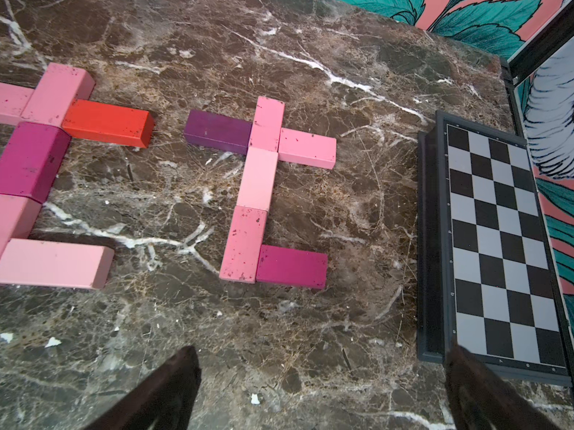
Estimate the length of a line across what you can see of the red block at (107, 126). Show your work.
Physical span ~ 3.2 cm
Endpoints: (105, 141), (111, 105)
Apparent span = sqrt((111 - 105)**2 + (141 - 105)**2) = 36 px
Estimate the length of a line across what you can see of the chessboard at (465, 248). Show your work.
Physical span ~ 13.9 cm
Endpoints: (418, 249), (549, 247)
Apparent span = sqrt((549 - 418)**2 + (249 - 247)**2) = 131 px
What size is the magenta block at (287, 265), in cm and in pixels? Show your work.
Physical span ~ 6.0 cm
Endpoints: (258, 262), (326, 271)
Apparent span = sqrt((326 - 258)**2 + (271 - 262)**2) = 69 px
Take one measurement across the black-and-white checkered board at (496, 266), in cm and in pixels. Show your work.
Physical span ~ 22.6 cm
Endpoints: (477, 133), (512, 366)
Apparent span = sqrt((512 - 477)**2 + (366 - 133)**2) = 236 px
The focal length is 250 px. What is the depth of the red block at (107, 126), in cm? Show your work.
Depth = focal length * physical span / apparent span = 250 * 3.2 / 36 = 22.2 cm
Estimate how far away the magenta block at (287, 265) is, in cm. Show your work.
Depth = focal length * physical span / apparent span = 250 * 6.0 / 69 = 21.7 cm
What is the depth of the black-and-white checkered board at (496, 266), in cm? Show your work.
Depth = focal length * physical span / apparent span = 250 * 22.6 / 236 = 23.9 cm
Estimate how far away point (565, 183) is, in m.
0.371
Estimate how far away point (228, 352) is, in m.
0.197
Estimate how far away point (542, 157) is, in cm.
40.8
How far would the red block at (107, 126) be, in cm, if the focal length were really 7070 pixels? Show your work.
Depth = focal length * physical span / apparent span = 7070 * 3.2 / 36 = 628.4 cm
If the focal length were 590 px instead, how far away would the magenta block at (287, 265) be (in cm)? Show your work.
Depth = focal length * physical span / apparent span = 590 * 6.0 / 69 = 51.3 cm
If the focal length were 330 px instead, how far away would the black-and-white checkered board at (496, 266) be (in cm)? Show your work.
Depth = focal length * physical span / apparent span = 330 * 22.6 / 236 = 31.6 cm
